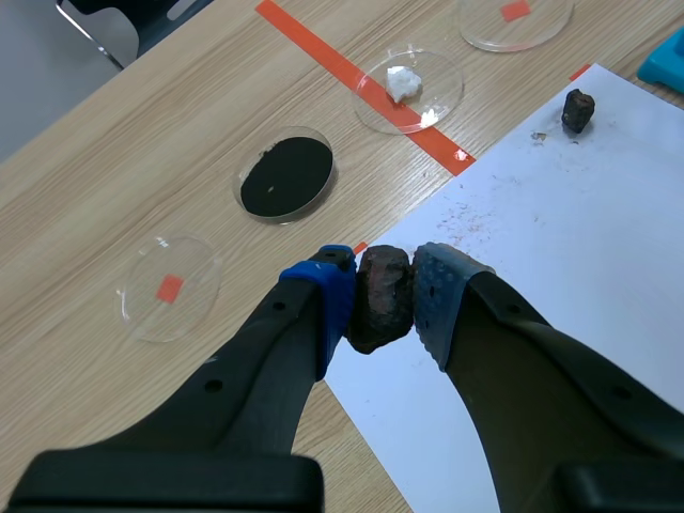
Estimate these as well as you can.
In this image, the depth of the surface at <301, 93> is roughly 38.8 centimeters.
Between the surface at <134, 388> and the surface at <20, 73>, the one closer to the camera is the surface at <134, 388>.
Comparing how far the surface at <313, 313> and the surface at <356, 181> are from the camera, the farther is the surface at <356, 181>.
Along the camera's viewing axis, the surface at <138, 105> is 44.9 centimeters out.
Relative to the camera, the surface at <437, 171> sits at a depth of 31.4 centimeters.
The 3D distance between the surface at <20, 73> and the surface at <437, 171> comes to 100.9 centimeters.
